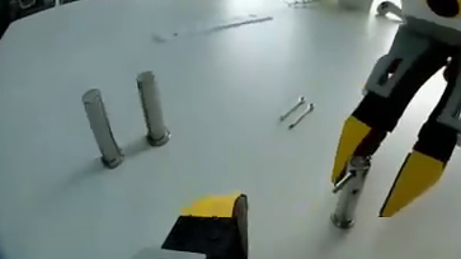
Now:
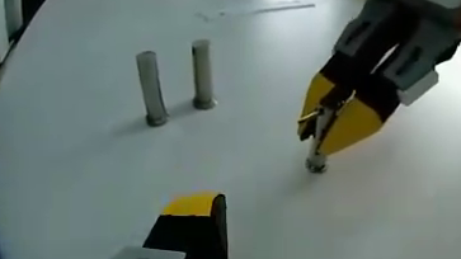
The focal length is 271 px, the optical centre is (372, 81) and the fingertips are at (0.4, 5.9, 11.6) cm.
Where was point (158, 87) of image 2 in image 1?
[108, 128]
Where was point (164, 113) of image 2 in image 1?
[118, 154]
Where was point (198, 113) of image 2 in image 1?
[153, 150]
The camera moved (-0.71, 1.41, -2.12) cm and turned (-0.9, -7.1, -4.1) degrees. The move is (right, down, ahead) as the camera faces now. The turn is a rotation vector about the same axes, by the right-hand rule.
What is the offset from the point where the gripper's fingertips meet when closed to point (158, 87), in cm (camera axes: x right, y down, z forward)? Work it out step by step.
In image 1: (108, 128)
Lens distortion: too large to triangulate
Depth ≈ 17.9 cm
Right of the camera ≈ -18.4 cm
Down from the camera ≈ 0.6 cm
From the fingertips = (right, down, depth) - fingertips = (-18.4, 0.6, 17.9) - (0.4, 5.9, 11.6) = (-18.8, -5.3, 6.3) cm
If I closed now, would that point be between the fingertips? no
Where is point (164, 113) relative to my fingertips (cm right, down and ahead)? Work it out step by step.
In image 1: (118, 154)
Lens distortion: too large to triangulate
Depth ≈ 19.1 cm
Right of the camera ≈ -18.9 cm
Down from the camera ≈ 2.9 cm
From the fingertips = (right, down, depth) - fingertips = (-18.9, 2.9, 19.1) - (0.4, 5.9, 11.6) = (-19.3, -3.0, 7.5) cm
If I closed now, would that point be between the fingertips? no
